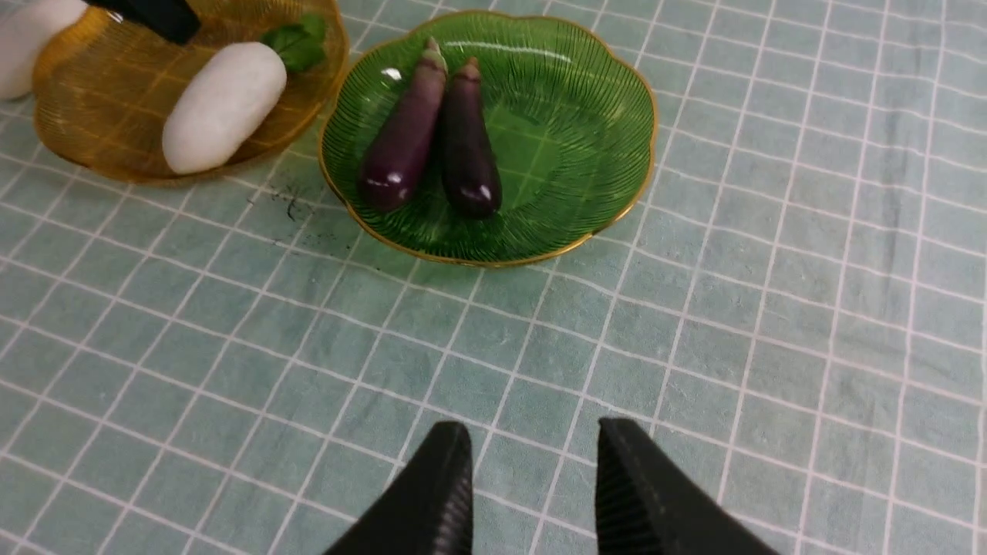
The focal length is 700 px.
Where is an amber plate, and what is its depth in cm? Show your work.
Position in the image: (114, 74)
Edges: (35, 93), (337, 93)
Apparent size = 337 − 35 = 302 px
Actual size ≈ 23.9 cm
Distance = focal length × actual size / apparent size = 700 × 23.9 / 302 = 55.4 cm
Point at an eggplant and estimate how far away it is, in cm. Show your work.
Position in the image: (392, 166)
Edges: (389, 115), (431, 138)
Apparent size = √((431 − 389)² + (138 − 115)²) = 48 px
Actual size ≈ 3.7 cm
Distance = focal length × actual size / apparent size = 700 × 3.7 / 48 = 54.0 cm
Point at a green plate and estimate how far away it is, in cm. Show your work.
Position in the image: (570, 109)
Edges: (326, 124), (653, 154)
Apparent size = √((653 − 326)² + (154 − 124)²) = 328 px
Actual size ≈ 24.4 cm
Distance = focal length × actual size / apparent size = 700 × 24.4 / 328 = 52.1 cm
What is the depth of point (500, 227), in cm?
51.6
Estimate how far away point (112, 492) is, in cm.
43.0
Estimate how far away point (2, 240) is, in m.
0.524
